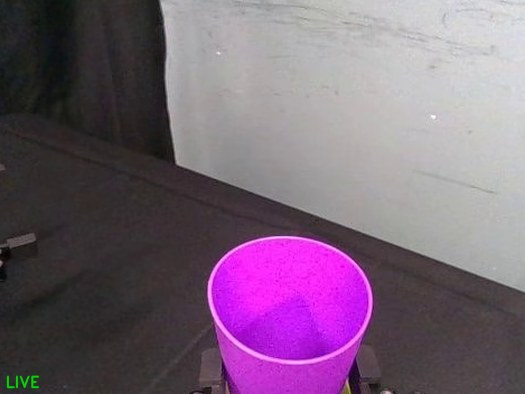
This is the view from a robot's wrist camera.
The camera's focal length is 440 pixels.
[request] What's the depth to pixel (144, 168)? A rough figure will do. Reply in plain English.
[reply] Relative to the camera, pixel (144, 168) sits at a depth of 0.60 m.
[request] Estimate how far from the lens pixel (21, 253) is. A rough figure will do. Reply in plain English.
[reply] From the lens, pixel (21, 253) is about 0.31 m away.
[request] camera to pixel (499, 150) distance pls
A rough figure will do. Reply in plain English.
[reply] Pixel (499, 150) lies at roughly 0.60 m from the camera.
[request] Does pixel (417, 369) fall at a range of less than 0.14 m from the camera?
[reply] No
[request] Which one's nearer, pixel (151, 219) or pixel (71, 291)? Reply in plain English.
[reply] In the depth comparison of pixel (151, 219) and pixel (71, 291), the closer one is pixel (71, 291).
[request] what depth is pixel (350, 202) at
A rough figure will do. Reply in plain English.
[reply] The estimated depth of pixel (350, 202) from the camera is 0.79 m.
